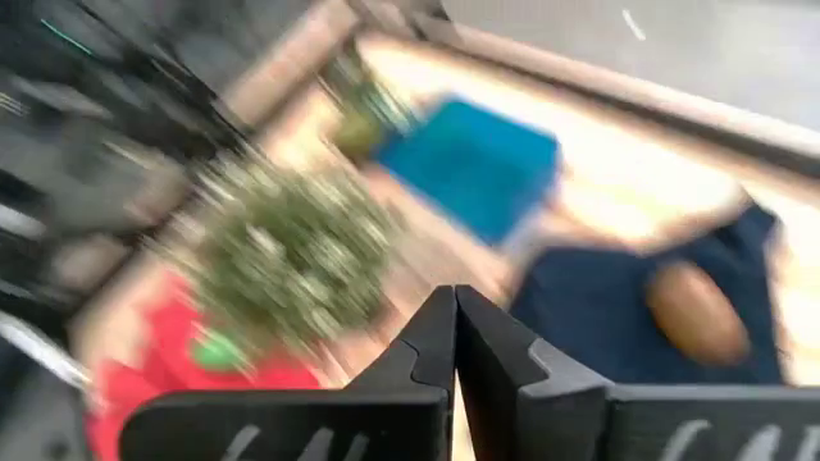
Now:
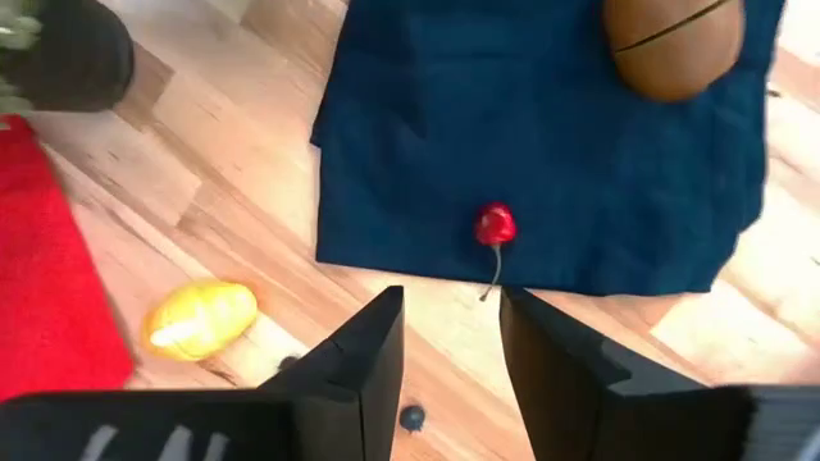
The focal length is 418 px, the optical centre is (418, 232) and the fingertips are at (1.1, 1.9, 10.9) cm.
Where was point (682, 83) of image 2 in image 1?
[700, 345]
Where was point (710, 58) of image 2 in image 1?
[714, 333]
